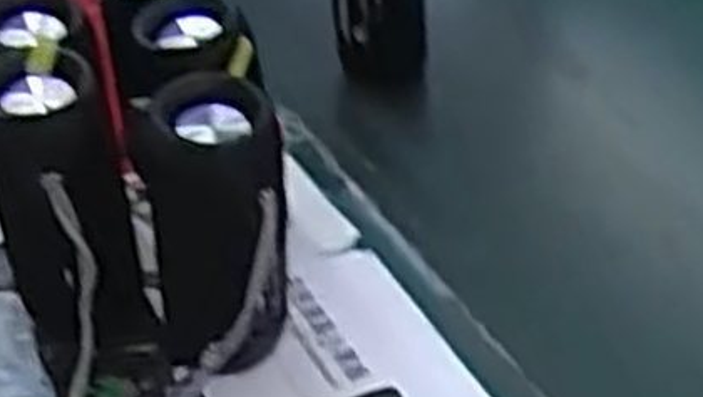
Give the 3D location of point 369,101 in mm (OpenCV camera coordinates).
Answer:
(13, -72, 931)

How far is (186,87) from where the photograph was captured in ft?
2.05

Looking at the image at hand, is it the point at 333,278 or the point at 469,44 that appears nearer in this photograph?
the point at 333,278

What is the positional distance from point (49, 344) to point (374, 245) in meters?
0.19

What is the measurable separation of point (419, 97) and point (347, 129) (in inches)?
2.37

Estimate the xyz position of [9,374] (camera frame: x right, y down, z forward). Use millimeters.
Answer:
(-181, 93, 684)

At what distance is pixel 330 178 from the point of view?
805 millimetres

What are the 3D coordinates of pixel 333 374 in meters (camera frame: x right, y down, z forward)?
(-0.009, 0.091, 0.657)

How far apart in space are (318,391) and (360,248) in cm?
12.5

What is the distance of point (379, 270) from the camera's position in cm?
73.4

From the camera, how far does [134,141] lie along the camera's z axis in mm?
718

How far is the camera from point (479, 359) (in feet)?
2.26

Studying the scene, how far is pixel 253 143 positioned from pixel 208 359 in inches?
4.67

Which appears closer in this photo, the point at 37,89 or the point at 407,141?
the point at 37,89

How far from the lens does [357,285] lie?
72.7cm

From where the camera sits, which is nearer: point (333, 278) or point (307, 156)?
point (333, 278)

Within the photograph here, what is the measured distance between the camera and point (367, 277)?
0.73 m

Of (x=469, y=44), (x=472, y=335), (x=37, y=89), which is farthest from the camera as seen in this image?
(x=469, y=44)

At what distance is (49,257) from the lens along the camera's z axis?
26.46 inches

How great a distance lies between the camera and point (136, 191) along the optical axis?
78.1 cm

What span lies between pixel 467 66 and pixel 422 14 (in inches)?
2.06

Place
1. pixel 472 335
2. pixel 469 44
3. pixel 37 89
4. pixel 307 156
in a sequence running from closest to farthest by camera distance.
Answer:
pixel 37 89 < pixel 472 335 < pixel 307 156 < pixel 469 44

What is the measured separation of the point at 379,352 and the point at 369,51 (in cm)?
29.9
